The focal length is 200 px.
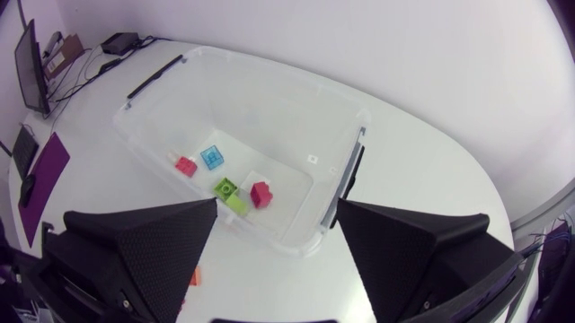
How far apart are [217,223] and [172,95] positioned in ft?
0.712

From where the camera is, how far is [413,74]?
0.408m

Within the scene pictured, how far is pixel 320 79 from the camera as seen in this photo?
1.729 ft

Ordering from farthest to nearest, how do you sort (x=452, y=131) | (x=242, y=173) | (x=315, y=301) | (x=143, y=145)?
(x=452, y=131) → (x=242, y=173) → (x=315, y=301) → (x=143, y=145)

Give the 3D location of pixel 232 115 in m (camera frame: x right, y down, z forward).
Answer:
(-0.083, -0.064, 0.352)

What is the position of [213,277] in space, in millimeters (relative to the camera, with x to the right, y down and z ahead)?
(-102, 196, 260)

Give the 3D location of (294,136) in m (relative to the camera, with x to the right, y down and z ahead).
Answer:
(0.023, -0.022, 0.311)

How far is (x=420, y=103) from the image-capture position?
1.506 ft

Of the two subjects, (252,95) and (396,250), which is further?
(252,95)

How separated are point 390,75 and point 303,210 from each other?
403mm

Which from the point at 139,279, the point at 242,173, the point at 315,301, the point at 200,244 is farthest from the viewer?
the point at 242,173

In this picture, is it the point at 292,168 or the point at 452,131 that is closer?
the point at 292,168

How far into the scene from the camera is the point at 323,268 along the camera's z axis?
27.8 cm

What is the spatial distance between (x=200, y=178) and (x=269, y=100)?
18.9 centimetres

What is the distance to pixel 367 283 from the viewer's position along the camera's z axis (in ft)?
0.226

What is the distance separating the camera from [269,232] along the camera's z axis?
307 mm

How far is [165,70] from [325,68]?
1.382 feet

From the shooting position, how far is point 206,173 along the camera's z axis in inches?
14.03

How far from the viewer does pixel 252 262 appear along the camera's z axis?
27.9cm

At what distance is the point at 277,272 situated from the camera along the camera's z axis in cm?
27.3

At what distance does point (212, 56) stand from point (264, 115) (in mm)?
125

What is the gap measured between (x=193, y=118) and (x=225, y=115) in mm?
59

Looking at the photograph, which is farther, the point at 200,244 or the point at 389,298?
the point at 200,244
